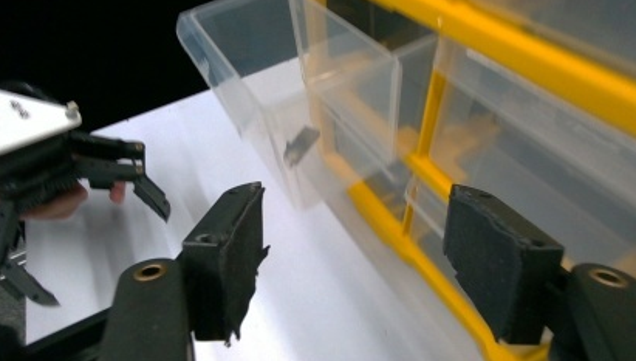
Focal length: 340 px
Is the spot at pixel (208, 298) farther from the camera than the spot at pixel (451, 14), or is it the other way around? The spot at pixel (451, 14).
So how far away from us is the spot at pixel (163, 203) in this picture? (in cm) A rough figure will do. 28 cm.
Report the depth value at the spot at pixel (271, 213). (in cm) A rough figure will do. 35 cm.
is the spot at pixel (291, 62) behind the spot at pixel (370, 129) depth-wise Yes.
